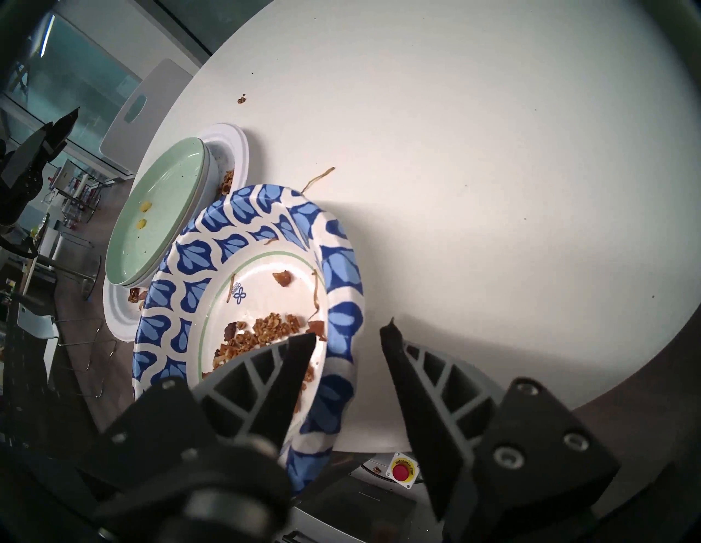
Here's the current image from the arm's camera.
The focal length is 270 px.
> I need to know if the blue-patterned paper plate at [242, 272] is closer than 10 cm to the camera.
No.
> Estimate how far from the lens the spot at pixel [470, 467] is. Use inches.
About 2.0 in.
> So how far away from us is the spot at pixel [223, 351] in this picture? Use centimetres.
About 17.6 cm.
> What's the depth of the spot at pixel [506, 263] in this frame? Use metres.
About 0.121 m.
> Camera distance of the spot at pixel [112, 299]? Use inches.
About 10.6 in.
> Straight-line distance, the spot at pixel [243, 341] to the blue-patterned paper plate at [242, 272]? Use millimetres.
About 53 mm.
